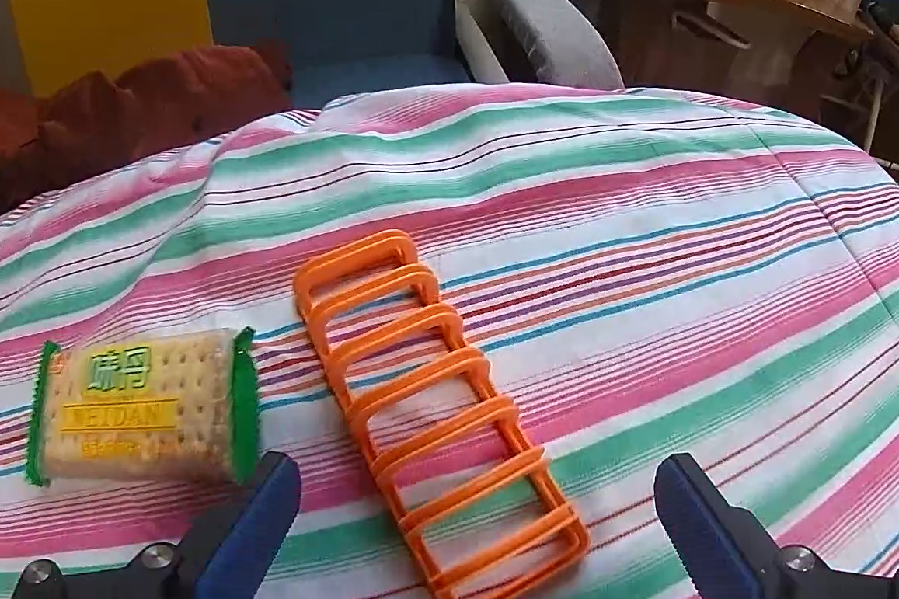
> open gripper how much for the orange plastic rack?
~0.047 metres.
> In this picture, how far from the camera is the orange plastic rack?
~0.179 metres.
